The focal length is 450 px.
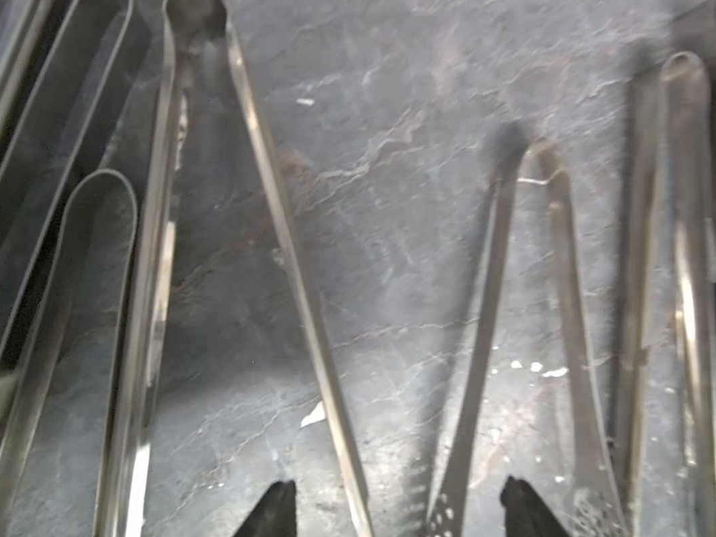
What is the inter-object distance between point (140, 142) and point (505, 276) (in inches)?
5.47

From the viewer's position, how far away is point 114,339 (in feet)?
0.498

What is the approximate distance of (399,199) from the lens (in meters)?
0.168

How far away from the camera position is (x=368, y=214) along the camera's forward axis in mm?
166

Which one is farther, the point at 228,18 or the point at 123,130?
the point at 123,130

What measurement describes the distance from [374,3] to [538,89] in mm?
72

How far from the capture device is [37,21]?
0.442 ft

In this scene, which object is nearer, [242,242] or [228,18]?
[228,18]

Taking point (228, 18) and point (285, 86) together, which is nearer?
point (228, 18)

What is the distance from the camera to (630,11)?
0.583 feet

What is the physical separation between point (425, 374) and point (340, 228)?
0.201ft

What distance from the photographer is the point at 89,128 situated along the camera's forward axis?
0.470 ft

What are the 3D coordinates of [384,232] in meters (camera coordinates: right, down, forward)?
(0.011, -0.013, 0.168)

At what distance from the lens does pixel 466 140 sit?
17.0 cm

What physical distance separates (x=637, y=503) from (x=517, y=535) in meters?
0.150

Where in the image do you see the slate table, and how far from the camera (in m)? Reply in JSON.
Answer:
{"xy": [420, 7], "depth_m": 0.165}

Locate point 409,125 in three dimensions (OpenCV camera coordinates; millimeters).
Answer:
(20, -51, 167)

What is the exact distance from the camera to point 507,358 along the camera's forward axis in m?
0.178
